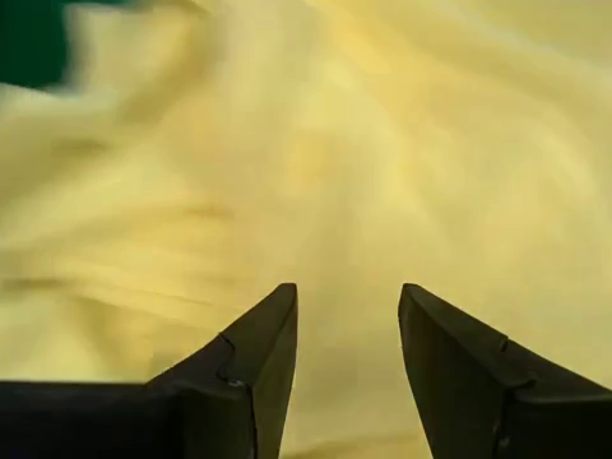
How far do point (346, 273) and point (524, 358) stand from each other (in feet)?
0.43

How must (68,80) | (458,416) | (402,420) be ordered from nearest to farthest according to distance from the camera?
(458,416)
(402,420)
(68,80)

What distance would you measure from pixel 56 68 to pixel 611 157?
321 mm

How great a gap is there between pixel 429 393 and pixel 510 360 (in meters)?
0.02

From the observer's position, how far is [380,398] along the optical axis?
0.588 feet

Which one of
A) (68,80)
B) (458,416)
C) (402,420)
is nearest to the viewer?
(458,416)

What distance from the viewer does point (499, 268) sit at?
0.601 ft

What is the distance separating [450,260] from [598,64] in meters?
0.12

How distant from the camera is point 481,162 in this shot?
0.645ft

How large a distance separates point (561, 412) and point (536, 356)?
23 mm

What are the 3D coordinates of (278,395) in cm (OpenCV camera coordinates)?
(-0.5, 3.2, 8.0)

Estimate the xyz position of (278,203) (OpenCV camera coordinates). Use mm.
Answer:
(-14, -13, 212)

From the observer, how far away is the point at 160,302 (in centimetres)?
21.2

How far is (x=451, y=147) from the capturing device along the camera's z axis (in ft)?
0.66

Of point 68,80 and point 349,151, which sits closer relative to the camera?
point 349,151

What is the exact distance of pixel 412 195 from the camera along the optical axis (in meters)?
0.20

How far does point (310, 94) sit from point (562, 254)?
0.14 m

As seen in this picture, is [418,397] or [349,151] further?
[349,151]

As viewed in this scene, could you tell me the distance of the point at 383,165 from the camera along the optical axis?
20.5cm

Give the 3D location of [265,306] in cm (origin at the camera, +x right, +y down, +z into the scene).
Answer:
(-0.9, 1.7, 9.0)

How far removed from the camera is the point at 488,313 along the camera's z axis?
0.18 metres

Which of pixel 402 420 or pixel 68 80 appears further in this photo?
pixel 68 80

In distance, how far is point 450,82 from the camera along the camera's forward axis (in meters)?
0.21
